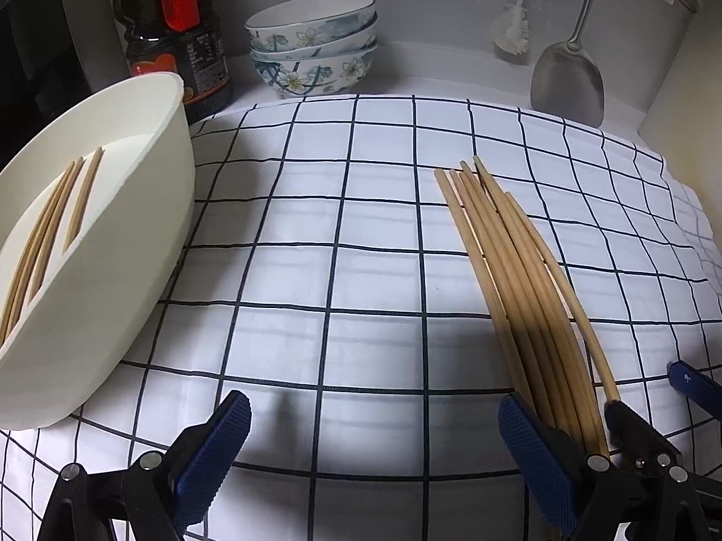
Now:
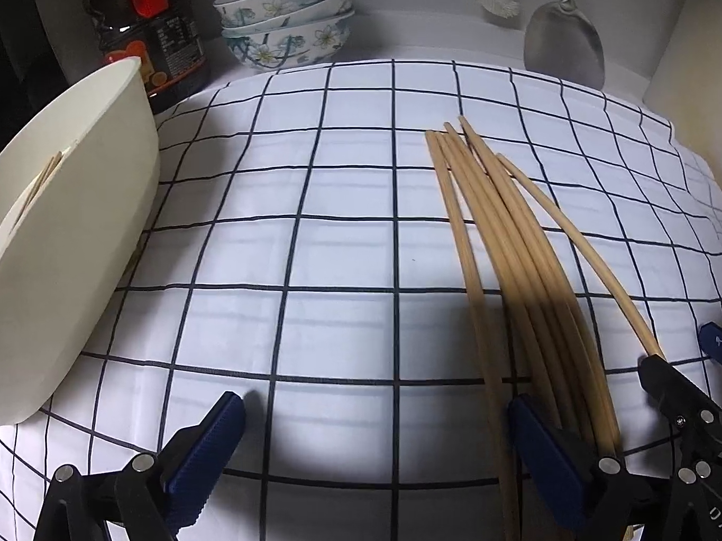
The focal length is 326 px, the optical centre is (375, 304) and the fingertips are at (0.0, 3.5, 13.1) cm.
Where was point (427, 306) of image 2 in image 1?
[451, 329]
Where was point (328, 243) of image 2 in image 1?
[363, 271]
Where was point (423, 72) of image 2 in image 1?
[441, 110]
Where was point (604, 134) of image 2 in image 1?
[600, 171]
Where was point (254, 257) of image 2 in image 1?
[297, 280]
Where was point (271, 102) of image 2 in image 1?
[300, 130]
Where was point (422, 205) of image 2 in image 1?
[443, 239]
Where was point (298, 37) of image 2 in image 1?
[326, 67]
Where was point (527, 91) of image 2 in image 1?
[533, 131]
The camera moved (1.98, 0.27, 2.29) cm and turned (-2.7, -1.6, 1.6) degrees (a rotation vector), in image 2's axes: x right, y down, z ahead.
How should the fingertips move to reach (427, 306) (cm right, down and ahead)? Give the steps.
In image 1: (451, 329)
Lens distortion: small
Without the rotation = (451, 329) rotated by (2.7, 1.6, -1.6) degrees = (461, 311)
Shift in x = 461 - 427 = 34 px
Pixels from centre = 461 - 375 = 86 px
Depth = (focal length × move right - pixels from centre × move ahead) / shift = (326 × 1.98 - 86 × 2.29) / 34 = (645.48 - 196.94) / 34 = 448.54 / 34 = 13.2 cm
Right of the camera = (x - centre x) × depth / focal length = (427 - 375) × 13.2 / 326 = 2.1 cm
Down from the camera = (y - centre y) × depth / focal length = (306 - 304) × 13.2 / 326 = 0.1 cm
From the fingertips = (right, down, depth) - fingertips = (2.1, 0.1, 13.2) - (0.0, 3.5, 13.1) = (2.1, -3.4, 0.1) cm
Between the fingers? no
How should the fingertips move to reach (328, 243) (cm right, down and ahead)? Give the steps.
In image 1: (363, 271)
Lens distortion: small
Without the rotation = (363, 271) rotated by (2.7, 1.6, -1.6) degrees = (371, 256)
Shift in x = 371 - 328 = 43 px
Pixels from centre = 371 - 375 = -4 px
Depth = (focal length × move right - pixels from centre × move ahead) / shift = (326 × 1.98 - (-4) × 2.29) / 43 = (645.48 - (-9.16)) / 43 = 654.64 / 43 = 15.2 cm
Right of the camera = (x - centre x) × depth / focal length = (328 - 375) × 15.2 / 326 = -2.2 cm
Down from the camera = (y - centre y) × depth / focal length = (243 - 304) × 15.2 / 326 = -2.8 cm
From the fingertips = (right, down, depth) - fingertips = (-2.2, -2.8, 15.2) - (0.0, 3.5, 13.1) = (-2.2, -6.3, 2.1) cm
Between the fingers? no
